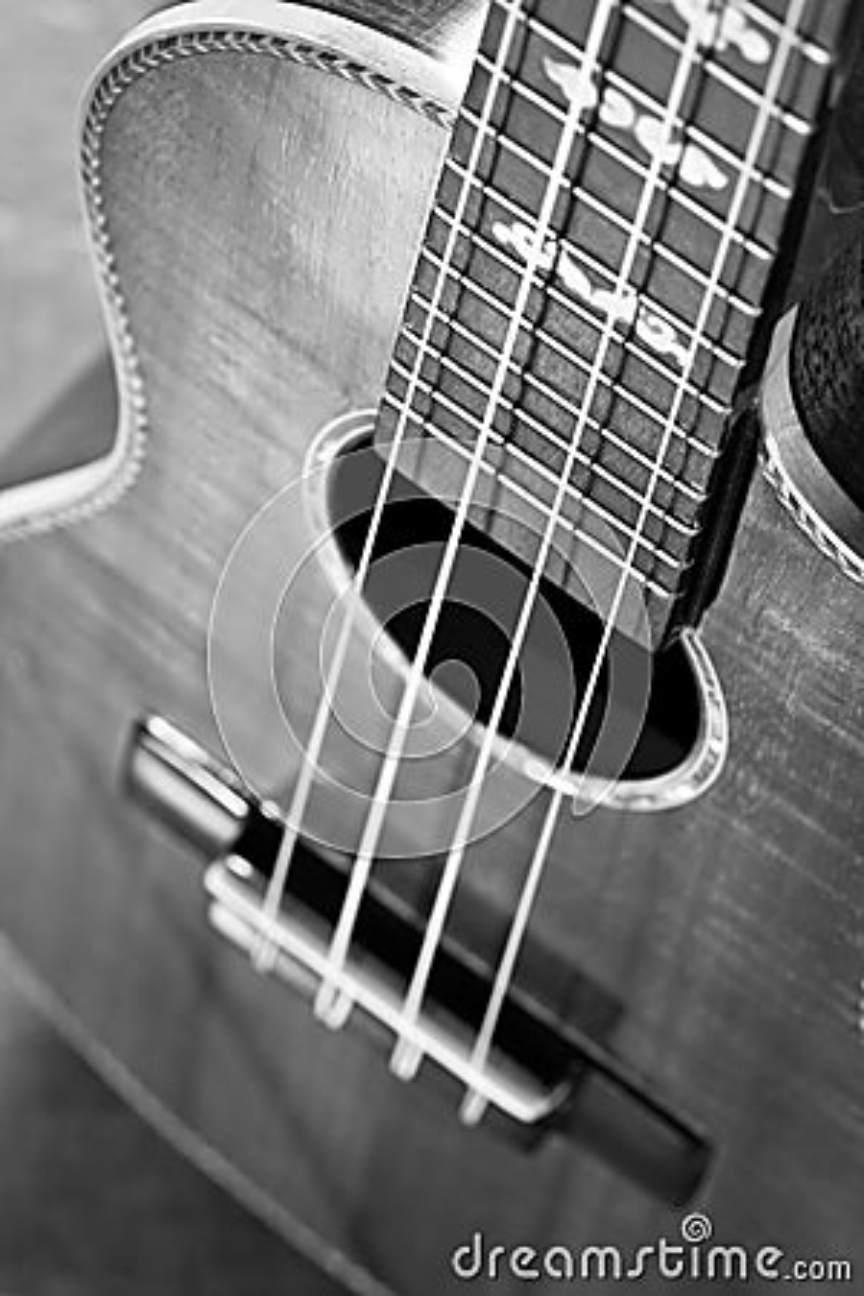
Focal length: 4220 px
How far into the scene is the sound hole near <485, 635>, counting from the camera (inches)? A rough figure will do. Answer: 22 in.
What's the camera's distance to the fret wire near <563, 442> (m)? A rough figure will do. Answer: 0.53 m.
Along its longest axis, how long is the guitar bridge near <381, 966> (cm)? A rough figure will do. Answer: 10 cm.
